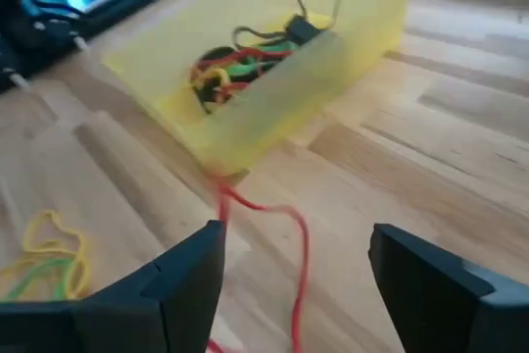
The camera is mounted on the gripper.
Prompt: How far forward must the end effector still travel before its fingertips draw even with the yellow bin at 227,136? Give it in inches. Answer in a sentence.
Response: The forward distance from the fingertips along the gripper's axis to the yellow bin at 227,136 is 4.9 inches.

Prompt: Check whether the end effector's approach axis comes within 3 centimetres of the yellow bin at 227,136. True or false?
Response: false

